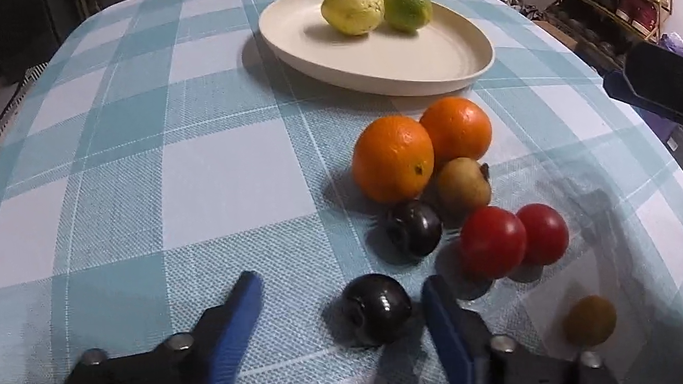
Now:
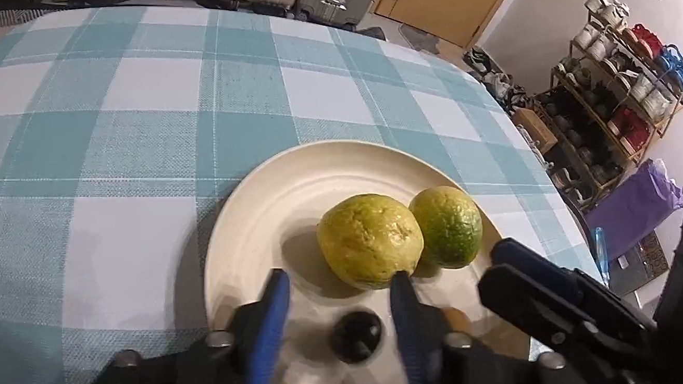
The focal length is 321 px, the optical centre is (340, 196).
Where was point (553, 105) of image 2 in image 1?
[564, 12]
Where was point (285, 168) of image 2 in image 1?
[301, 1]
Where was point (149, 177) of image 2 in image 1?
[222, 29]
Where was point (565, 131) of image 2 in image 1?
[582, 32]
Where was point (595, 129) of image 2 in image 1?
[609, 24]
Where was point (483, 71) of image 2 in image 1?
hidden
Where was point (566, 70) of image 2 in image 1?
out of view
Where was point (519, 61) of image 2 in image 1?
out of view
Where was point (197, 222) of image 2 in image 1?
[255, 35]
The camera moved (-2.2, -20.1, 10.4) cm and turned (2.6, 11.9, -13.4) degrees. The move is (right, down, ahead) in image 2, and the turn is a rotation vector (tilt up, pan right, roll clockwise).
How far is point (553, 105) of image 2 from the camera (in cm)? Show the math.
Same point in image 1: (564, 12)
Lens distortion: too large to triangulate
Depth ≈ 166.5 cm
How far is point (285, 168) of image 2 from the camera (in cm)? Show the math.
Same point in image 1: (301, 1)
Lens distortion: too large to triangulate
Depth ≈ 20.9 cm
